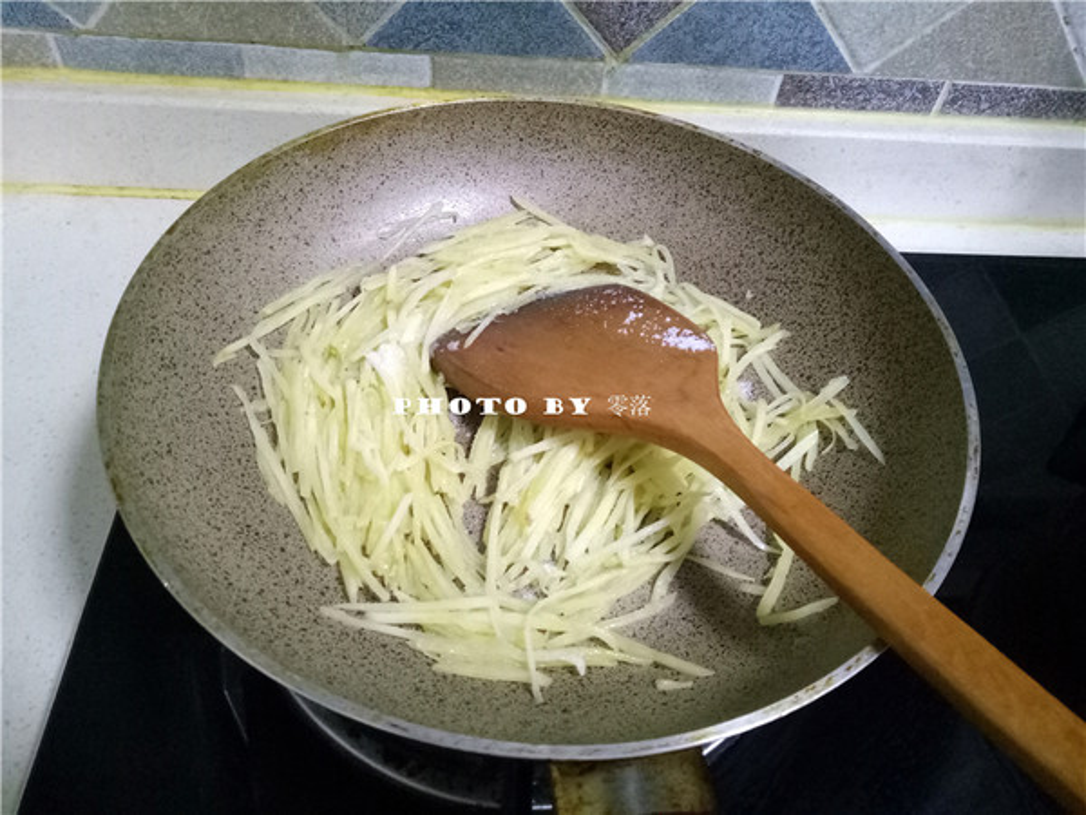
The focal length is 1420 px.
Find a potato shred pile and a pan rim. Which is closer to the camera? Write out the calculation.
Potato shred pile: pixel (509, 468), depth: about 54.2 cm
Pan rim: pixel (569, 748), depth: about 42.6 cm
Comparison: 42.6 < 54.2
Closer to the camera: pan rim
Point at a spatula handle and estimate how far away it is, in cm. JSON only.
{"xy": [902, 614], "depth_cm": 44.4}
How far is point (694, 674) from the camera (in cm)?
48.9
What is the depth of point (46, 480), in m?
0.582
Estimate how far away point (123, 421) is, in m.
0.485
